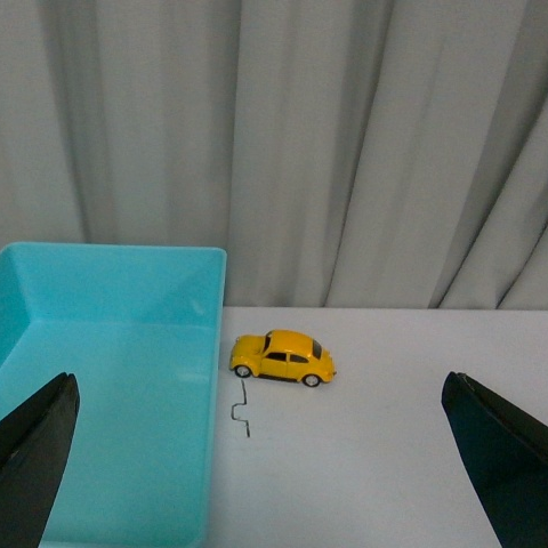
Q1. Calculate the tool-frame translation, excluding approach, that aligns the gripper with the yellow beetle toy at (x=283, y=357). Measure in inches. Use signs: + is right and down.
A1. [2.4, 8.7]

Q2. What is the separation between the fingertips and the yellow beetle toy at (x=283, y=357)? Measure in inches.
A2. 14.1

